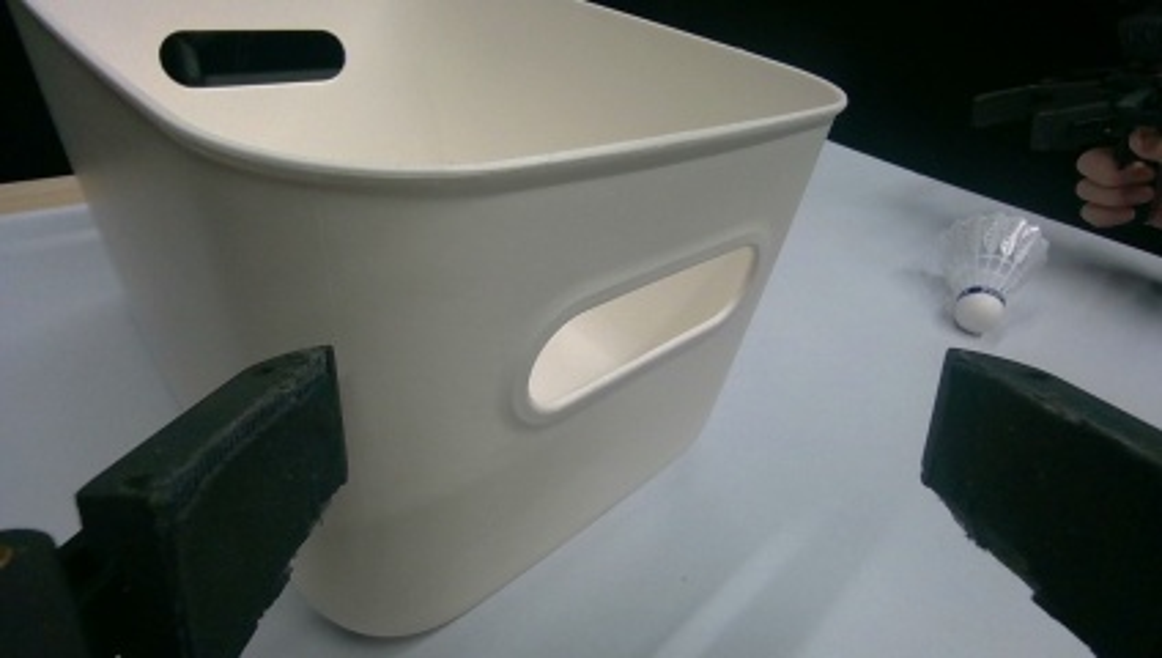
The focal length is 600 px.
1. With sorted(objs, key=lambda o: o.x), would the shuttlecock appear after or before a detection at the image's centre column?
after
2. Suppose a half-photo thumbnail must exclude the shuttlecock. Which half, left or right, should it show?
left
